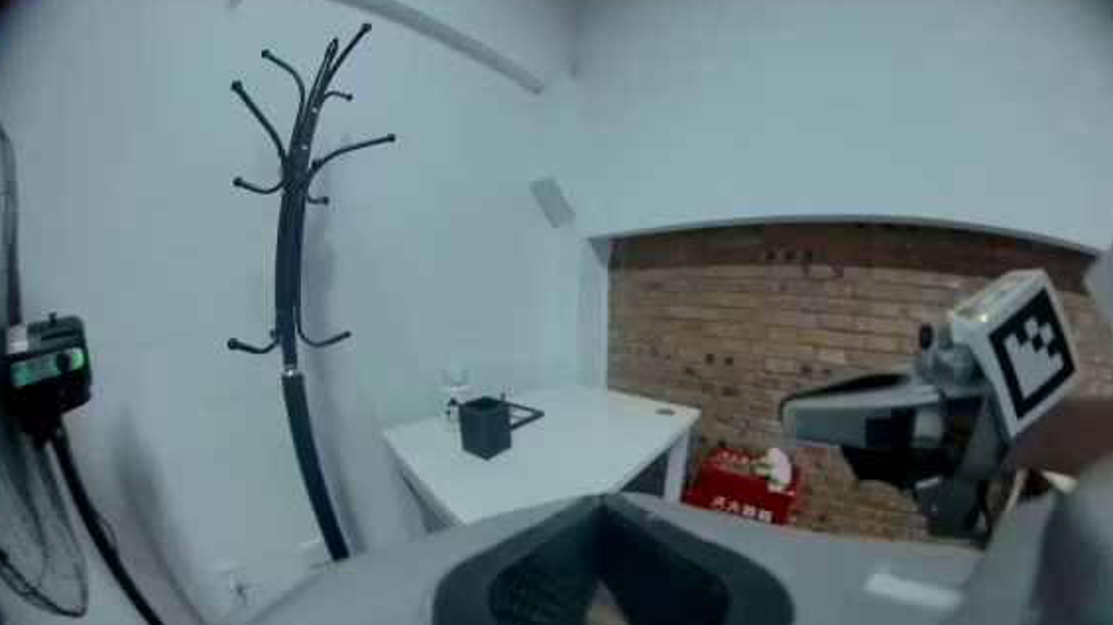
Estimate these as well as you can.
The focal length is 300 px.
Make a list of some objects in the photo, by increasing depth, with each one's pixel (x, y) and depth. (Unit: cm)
- black pen holder: [484, 421]; 60.4 cm
- white table: [588, 441]; 73.7 cm
- red fire extinguisher box: [726, 480]; 91.6 cm

